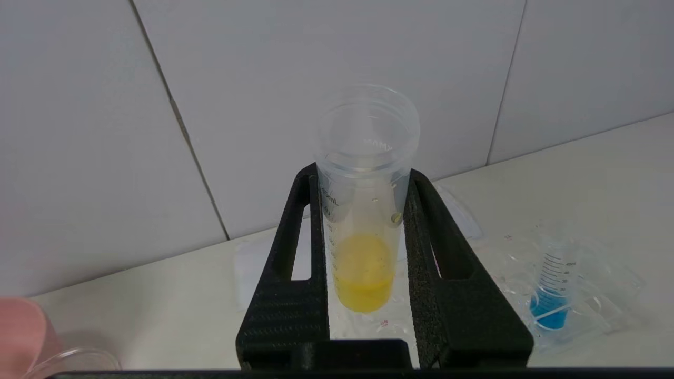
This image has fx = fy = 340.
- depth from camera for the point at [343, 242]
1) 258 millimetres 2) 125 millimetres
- 2) 125 millimetres
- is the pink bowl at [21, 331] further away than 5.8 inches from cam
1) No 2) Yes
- 2) Yes
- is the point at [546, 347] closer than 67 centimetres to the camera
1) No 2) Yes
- 2) Yes
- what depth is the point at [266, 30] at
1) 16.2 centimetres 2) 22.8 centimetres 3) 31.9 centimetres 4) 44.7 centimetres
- 3) 31.9 centimetres
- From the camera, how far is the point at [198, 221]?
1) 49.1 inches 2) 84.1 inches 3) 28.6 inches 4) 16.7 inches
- 4) 16.7 inches
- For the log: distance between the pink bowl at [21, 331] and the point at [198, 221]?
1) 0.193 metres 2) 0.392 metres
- 1) 0.193 metres
